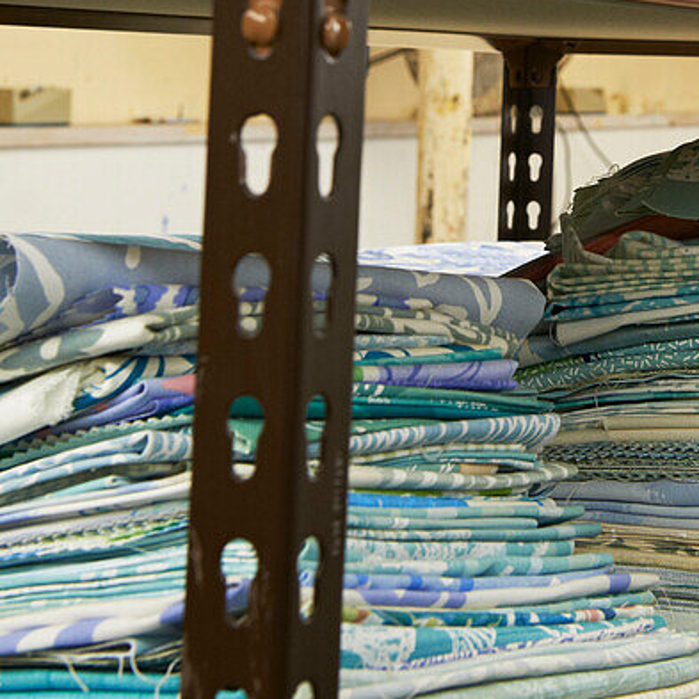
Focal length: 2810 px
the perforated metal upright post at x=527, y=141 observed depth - 2.3 metres.
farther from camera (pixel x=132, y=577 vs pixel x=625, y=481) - Pixel x=625, y=481.
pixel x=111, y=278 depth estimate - 1.5 metres.
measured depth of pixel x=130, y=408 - 1.5 metres.
